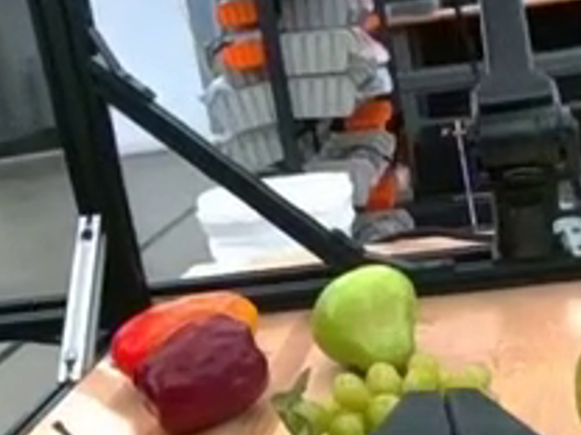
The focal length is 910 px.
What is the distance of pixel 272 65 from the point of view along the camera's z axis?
2728mm

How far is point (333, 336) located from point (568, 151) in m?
0.26

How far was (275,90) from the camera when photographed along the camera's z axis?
9.040ft

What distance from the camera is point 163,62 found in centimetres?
549.6

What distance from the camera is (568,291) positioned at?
2.314 feet

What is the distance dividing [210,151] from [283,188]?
1779mm

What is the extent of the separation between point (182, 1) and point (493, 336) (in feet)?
16.51

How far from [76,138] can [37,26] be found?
0.09 m

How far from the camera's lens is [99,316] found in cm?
76.1

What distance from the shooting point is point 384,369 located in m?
0.47

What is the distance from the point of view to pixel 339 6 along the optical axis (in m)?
2.74

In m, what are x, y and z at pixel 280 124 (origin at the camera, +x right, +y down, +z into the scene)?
(-0.024, -0.281, 2.787)

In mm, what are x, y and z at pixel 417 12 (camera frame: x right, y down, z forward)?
(571, -905, 4029)

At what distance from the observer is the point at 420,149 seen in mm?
3967

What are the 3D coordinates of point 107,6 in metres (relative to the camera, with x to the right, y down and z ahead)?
(-1.071, -1.241, 5.507)

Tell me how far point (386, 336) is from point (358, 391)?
0.14m

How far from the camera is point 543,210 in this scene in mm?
732

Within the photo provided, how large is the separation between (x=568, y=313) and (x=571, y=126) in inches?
6.06
